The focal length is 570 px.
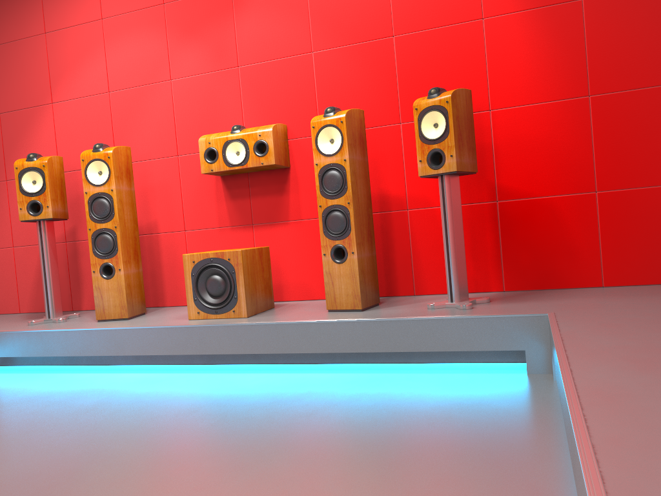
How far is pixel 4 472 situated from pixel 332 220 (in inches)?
68.4

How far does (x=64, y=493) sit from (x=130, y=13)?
3.25 meters

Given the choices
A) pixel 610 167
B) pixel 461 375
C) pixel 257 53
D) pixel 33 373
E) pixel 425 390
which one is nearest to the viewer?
pixel 425 390

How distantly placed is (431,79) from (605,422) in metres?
2.48

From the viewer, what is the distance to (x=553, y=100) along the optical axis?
9.96 ft

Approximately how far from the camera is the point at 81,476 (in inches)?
67.4

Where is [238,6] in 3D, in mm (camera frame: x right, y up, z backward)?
(-577, 1513, -3593)

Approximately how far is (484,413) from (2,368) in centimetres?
299

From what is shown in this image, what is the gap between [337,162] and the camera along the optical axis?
2.88 meters

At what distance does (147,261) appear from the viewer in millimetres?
3917

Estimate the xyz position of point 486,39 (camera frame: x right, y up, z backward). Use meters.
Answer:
(0.85, 1.14, -3.13)

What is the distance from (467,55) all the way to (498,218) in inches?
36.1

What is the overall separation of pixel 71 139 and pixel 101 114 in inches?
12.1

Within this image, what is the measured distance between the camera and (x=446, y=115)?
8.72 ft

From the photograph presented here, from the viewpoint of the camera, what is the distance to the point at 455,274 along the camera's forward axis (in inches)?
108

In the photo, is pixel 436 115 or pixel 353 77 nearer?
pixel 436 115

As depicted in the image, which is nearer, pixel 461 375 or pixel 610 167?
pixel 461 375

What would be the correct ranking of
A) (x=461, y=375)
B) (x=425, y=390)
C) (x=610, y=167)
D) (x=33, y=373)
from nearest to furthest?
(x=425, y=390) < (x=461, y=375) < (x=610, y=167) < (x=33, y=373)

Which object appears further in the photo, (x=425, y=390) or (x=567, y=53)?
(x=567, y=53)

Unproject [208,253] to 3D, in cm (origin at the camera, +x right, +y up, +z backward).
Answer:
(-65, -3, -306)

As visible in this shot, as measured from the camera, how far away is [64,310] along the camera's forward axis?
13.7 feet

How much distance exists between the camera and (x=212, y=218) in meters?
3.74

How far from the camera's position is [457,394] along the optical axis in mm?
2192
